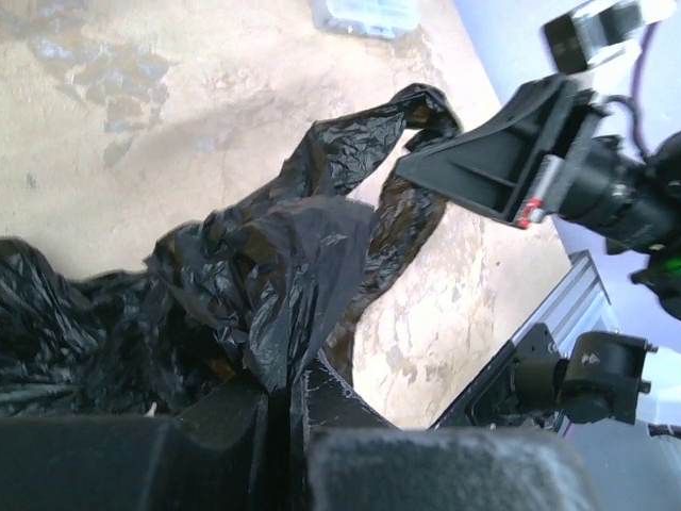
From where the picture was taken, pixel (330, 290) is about 11.7 cm away.
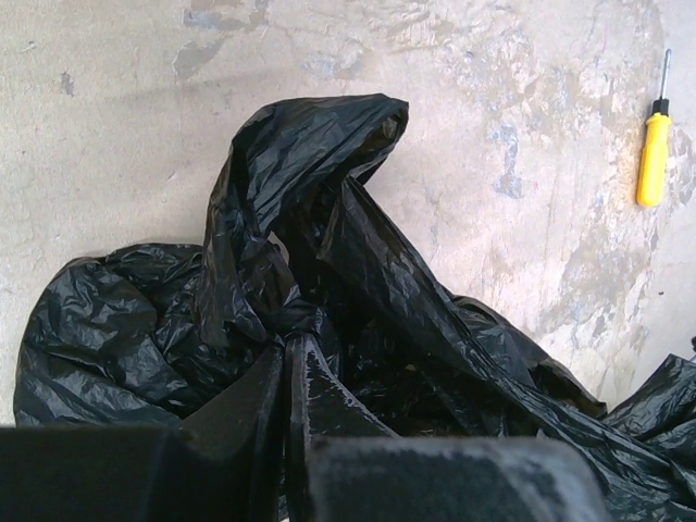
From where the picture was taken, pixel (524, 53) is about 37.3 cm away.
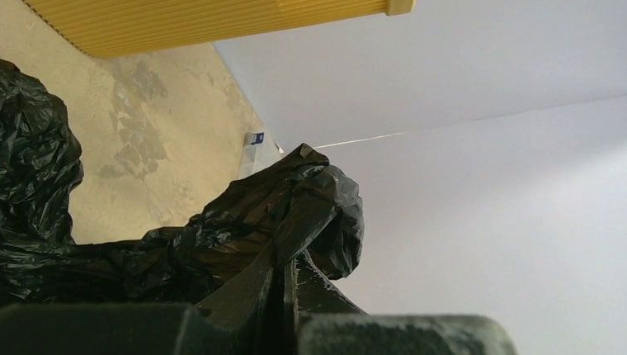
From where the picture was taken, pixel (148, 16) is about 28.9 cm away.
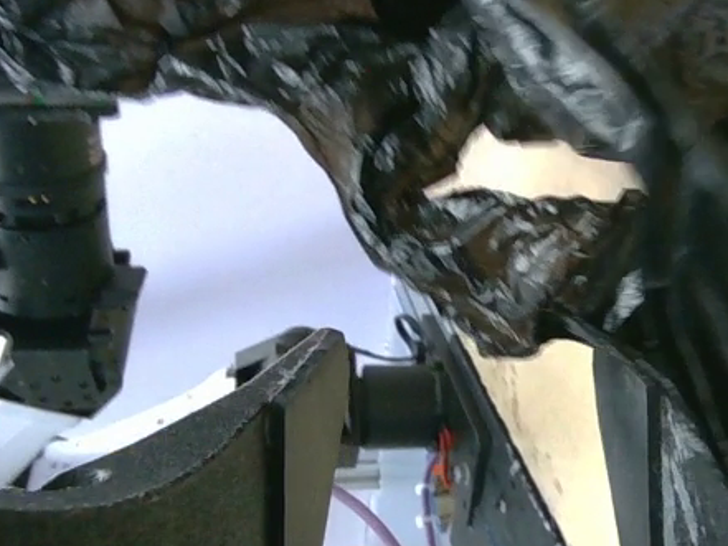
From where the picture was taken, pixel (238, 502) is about 8.4 cm away.
